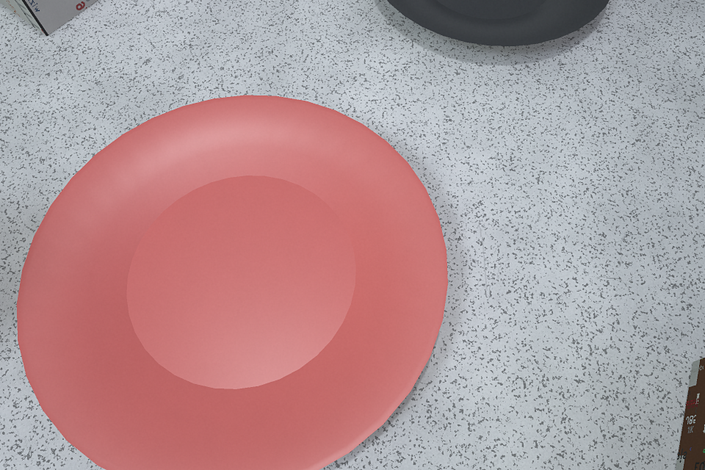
So how far is the surface at <560, 26> from the plate @ <233, 290>?
Options: 0.245 m | 0.113 m
0.245 m

Which is nearer in depth, the surface at <129, 92> or the surface at <649, 390>?
Options: the surface at <129, 92> | the surface at <649, 390>
the surface at <649, 390>

Which has the larger distance to the camera, the surface at <645, 158> or the surface at <114, 373>?
Options: the surface at <114, 373> | the surface at <645, 158>
the surface at <645, 158>

The surface at <560, 26> is it farther from camera than the plate @ <233, 290>?
Options: No | Yes
Yes

